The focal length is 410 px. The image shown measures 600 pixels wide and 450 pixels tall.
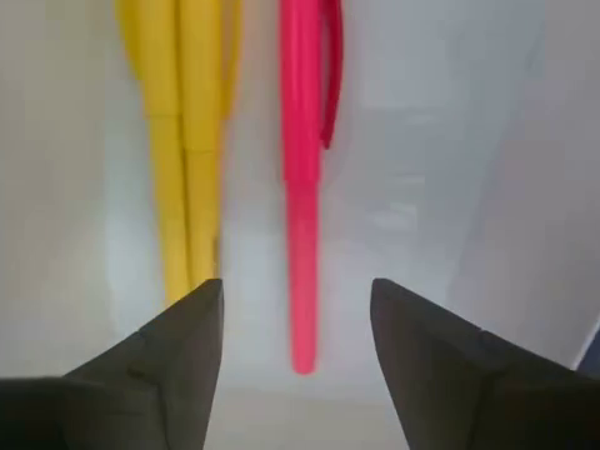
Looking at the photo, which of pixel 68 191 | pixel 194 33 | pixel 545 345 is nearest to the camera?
pixel 194 33

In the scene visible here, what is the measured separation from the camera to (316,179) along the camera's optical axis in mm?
129

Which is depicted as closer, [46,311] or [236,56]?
[236,56]

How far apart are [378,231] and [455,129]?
4.0 centimetres

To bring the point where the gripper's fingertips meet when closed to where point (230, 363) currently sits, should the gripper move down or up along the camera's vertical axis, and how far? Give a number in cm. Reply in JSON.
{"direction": "down", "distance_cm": 3.6}

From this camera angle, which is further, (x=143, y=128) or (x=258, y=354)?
(x=258, y=354)

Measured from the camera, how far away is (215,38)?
111mm

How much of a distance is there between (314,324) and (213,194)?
2.39 inches

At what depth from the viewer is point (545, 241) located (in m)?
0.141

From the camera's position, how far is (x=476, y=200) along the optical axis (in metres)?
0.136

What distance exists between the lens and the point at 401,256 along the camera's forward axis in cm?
14.4

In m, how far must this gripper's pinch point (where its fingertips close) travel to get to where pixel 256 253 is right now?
0.038

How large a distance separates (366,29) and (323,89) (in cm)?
2.0

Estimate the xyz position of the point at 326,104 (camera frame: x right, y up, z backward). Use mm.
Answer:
(8, 36, -122)

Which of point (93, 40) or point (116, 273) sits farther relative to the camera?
point (116, 273)

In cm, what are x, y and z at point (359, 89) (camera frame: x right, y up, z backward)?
(1.7, 4.0, -12.3)

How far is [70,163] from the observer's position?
0.423 feet

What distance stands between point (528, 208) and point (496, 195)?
0.011 meters

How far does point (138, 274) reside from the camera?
146mm

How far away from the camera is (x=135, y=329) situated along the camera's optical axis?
15.5 cm

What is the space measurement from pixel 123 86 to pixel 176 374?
3.72 inches

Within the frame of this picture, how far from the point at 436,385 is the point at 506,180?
8.2 cm

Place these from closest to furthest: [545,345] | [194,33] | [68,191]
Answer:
[194,33]
[68,191]
[545,345]

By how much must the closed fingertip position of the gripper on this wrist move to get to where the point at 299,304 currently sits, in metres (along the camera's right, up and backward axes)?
(0.000, -0.009, -0.037)

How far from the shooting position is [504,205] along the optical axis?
0.136 metres

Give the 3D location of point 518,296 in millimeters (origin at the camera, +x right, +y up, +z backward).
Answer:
(76, -25, -149)

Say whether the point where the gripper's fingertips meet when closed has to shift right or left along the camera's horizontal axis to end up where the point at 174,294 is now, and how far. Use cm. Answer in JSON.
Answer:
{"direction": "left", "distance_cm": 4.5}
